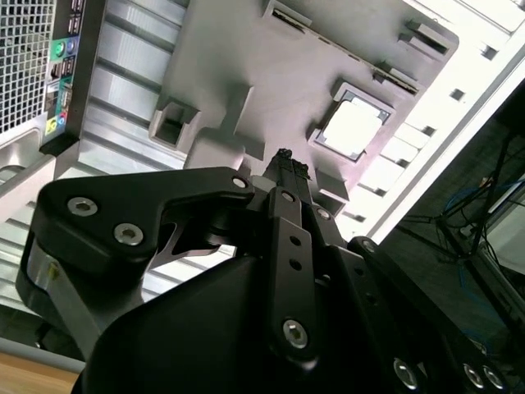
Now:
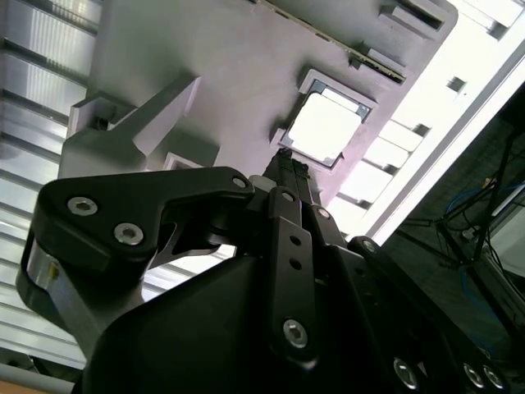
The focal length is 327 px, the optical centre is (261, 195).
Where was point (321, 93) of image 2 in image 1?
[350, 101]
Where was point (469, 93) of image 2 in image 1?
[467, 101]
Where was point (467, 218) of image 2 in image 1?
[465, 216]
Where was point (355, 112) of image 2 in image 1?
[377, 116]
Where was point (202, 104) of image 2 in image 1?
[253, 108]
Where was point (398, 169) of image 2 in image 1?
[408, 163]
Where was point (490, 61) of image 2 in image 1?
[484, 77]
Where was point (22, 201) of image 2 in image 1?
hidden
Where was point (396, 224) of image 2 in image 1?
[406, 209]
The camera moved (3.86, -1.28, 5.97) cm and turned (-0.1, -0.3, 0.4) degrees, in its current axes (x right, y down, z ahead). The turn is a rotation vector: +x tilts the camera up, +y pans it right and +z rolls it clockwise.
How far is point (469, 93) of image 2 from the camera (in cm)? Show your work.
Same point in image 1: (467, 101)
Lens distortion: small
With the camera's turn undone = (467, 101) rotated by (0.1, 0.3, -0.4) degrees = (469, 99)
Disparity in y = 99 - 93 = 6 px, too small to triangulate
Estimated depth: about 24.2 cm
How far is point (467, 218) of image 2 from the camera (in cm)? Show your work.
Same point in image 1: (465, 216)
Lens distortion: small
With the camera's turn undone = (465, 216) rotated by (0.1, 0.3, -0.4) degrees = (468, 214)
Disparity in y = 214 - 218 = -4 px, too small to triangulate
Estimated depth: about 121.9 cm
